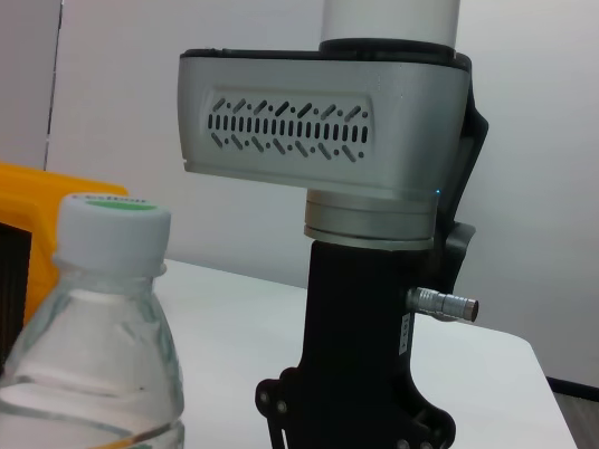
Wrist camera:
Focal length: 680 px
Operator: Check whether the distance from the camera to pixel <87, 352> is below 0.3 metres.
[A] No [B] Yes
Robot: B
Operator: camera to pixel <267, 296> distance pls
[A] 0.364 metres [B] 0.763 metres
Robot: B
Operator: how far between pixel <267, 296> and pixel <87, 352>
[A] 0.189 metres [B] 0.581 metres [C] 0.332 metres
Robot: B
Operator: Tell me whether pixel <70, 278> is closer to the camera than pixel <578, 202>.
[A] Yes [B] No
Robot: A
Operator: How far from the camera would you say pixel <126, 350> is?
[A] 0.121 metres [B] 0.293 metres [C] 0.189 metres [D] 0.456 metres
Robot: C
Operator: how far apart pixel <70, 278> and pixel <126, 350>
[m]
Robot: 0.025 metres
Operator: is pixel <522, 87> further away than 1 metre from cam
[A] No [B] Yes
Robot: B
